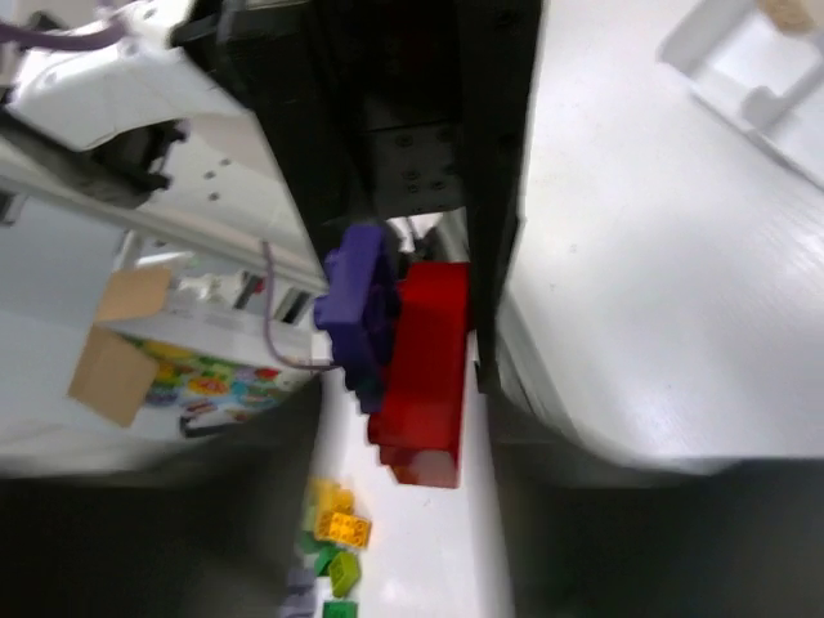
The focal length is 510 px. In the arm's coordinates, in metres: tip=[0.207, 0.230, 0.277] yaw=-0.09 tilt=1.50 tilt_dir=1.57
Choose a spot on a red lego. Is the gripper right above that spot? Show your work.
Red lego: at (435, 335)
Spot straight below the gripper: (784, 496)
Gap right in the image ≈ 0.011 m (measured in the arm's xy plane; from this camera angle, the point appears left of the landing spot)
Gap up in the image ≈ 0.007 m
Image right, in the arm's axes = (cos(yaw), sin(yaw)) = (cos(-0.09), sin(-0.09)) = (0.996, -0.090)
Image up, in the arm's axes = (-sin(yaw), cos(yaw)) = (0.090, 0.996)
Move = gap right × image right + gap up × image up = 0.011 × (0.996, -0.090) + 0.007 × (0.090, 0.996) = (0.012, 0.006) m
New position = tip + move = (0.207, 0.230) + (0.012, 0.006) = (0.219, 0.236) m
Length of the move = √(0.012² + 0.006²) = 0.013 m
Lined up (within 0.02 m)? 0.013 < 0.02, so yes
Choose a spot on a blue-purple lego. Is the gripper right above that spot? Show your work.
Blue-purple lego: at (358, 312)
Spot straight below the gripper: (784, 496)
Gap right in the image ≈ 0.022 m (measured in the arm's xy plane; from this camera angle, the point appears left of the landing spot)
Gap up in the image ≈ -0.002 m
Image right, in the arm's axes = (cos(yaw), sin(yaw)) = (cos(-0.09), sin(-0.09)) = (0.996, -0.090)
Image up, in the arm's axes = (-sin(yaw), cos(yaw)) = (0.090, 0.996)
Move = gap right × image right + gap up × image up = 0.022 × (0.996, -0.090) + (-0.002) × (0.090, 0.996) = (0.022, -0.004) m
New position = tip + move = (0.207, 0.230) + (0.022, -0.004) = (0.229, 0.226) m
Length of the move = √(0.022² + (-0.004)²) = 0.022 m
Lined up (within 0.02 m)? 0.022 ≥ 0.02, so no
